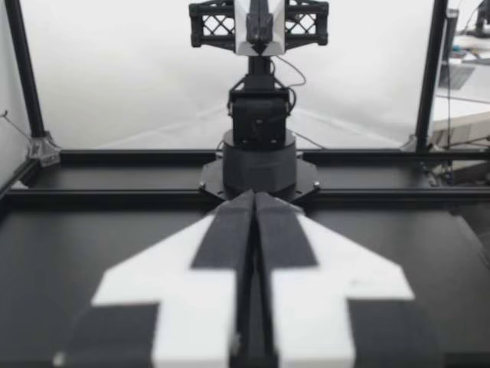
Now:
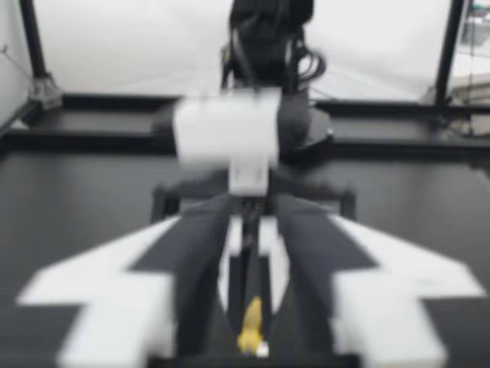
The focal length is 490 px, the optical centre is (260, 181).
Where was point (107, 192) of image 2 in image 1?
[106, 251]
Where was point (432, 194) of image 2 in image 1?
[416, 243]
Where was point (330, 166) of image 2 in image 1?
[318, 218]
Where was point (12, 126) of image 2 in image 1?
[12, 186]
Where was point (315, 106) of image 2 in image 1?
[302, 157]
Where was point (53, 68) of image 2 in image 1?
[50, 127]
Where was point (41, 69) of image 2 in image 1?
[40, 128]
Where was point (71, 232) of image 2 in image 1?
[72, 294]
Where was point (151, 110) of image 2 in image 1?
[145, 164]
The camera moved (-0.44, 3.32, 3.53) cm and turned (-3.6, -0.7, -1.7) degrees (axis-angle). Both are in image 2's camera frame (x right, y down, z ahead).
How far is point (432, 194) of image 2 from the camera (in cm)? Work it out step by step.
In image 1: (416, 243)
Lens distortion: small
Without the rotation = (416, 243) rotated by (3.6, 0.7, 1.7) degrees = (420, 217)
Shift in y = 217 - 194 = 23 px
Pixels from centre = 217 - 181 = 36 px
Depth = (focal length * move down - pixels from centre * move ahead) / shift = (490 * 3.32 - 36 * 3.53) / 23 = (1626.8 - 127.08) / 23 = 1499.72 / 23 = 65.2 cm
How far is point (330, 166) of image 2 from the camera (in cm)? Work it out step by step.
In image 1: (318, 218)
Lens distortion: small
Without the rotation = (318, 218) rotated by (3.6, 0.7, 1.7) degrees = (323, 189)
Shift in y = 189 - 166 = 23 px
Pixels from centre = 189 - 181 = 8 px
Depth = (focal length * move down - pixels from centre * move ahead) / shift = (490 * 3.32 - 8 * 3.53) / 23 = (1626.8 - 28.24) / 23 = 1598.56 / 23 = 69.5 cm
